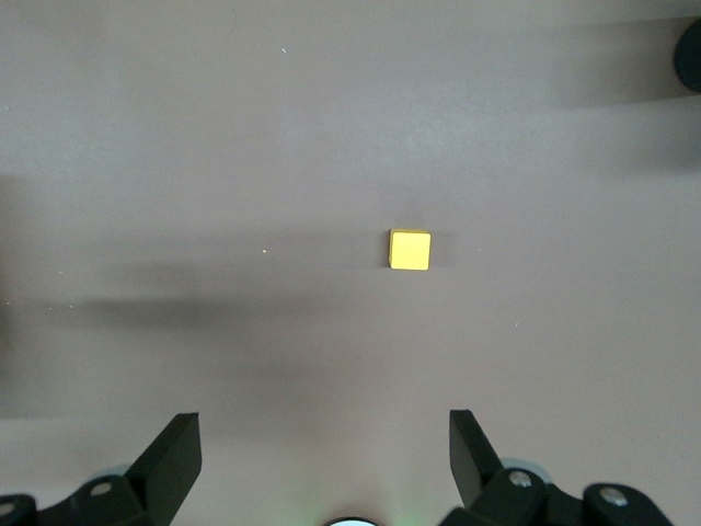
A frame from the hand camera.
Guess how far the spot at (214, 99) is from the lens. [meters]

around 0.576 m

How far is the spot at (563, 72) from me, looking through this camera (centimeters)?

around 55.6 cm

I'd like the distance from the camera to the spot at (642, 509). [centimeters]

around 9.3 cm

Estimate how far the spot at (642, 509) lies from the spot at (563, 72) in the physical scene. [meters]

around 0.596 m

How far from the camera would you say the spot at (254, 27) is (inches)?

around 21.9 in

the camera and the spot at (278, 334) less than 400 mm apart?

no

